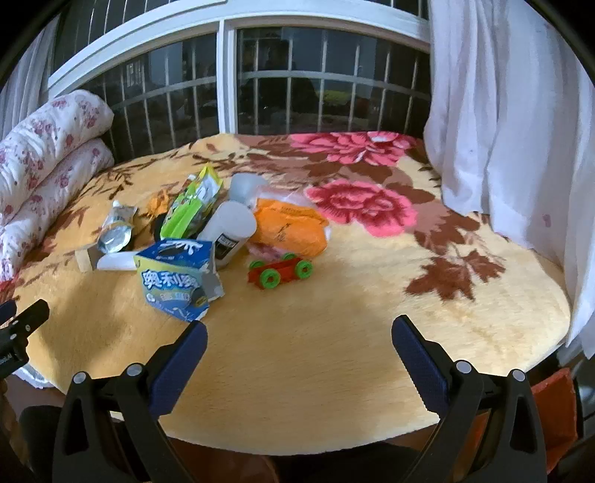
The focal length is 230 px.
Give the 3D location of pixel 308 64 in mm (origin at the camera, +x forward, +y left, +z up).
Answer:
(539, -27, 618)

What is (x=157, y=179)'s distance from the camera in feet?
1.435

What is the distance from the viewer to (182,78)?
52.4cm

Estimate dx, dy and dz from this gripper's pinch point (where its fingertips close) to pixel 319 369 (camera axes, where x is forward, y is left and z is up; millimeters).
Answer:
(32, -14, -49)

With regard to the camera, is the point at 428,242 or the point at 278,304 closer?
the point at 278,304

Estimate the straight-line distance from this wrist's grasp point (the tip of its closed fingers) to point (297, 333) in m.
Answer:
0.063

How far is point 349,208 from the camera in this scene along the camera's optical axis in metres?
0.368

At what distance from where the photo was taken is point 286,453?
12.2 centimetres

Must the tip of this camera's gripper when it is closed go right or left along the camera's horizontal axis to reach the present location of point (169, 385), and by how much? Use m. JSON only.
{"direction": "left", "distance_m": 0.051}

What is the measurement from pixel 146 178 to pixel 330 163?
0.451 meters

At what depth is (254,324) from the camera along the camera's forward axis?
0.624ft

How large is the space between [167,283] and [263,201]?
151mm

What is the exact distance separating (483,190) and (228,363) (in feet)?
1.948

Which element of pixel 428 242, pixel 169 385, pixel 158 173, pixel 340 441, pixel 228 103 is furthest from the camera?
pixel 228 103

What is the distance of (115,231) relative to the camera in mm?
233

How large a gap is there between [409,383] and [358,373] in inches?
1.75

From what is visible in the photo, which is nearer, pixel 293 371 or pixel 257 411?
pixel 257 411

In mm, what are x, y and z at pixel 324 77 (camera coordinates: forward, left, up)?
(572, -81, 586)

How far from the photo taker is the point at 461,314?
0.192 m

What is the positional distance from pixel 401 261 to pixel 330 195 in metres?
0.180

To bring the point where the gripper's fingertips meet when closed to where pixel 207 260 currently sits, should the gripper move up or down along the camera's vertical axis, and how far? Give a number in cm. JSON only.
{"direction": "up", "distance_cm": 3.4}

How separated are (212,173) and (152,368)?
11.14 inches

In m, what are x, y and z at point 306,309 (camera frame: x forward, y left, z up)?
(0.207, -0.006, -0.048)

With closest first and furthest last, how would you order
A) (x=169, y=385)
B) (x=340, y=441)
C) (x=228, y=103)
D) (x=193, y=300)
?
(x=169, y=385), (x=340, y=441), (x=193, y=300), (x=228, y=103)

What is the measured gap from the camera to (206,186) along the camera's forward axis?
0.903ft

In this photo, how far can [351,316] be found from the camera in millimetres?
200

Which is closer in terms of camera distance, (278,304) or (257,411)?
(257,411)
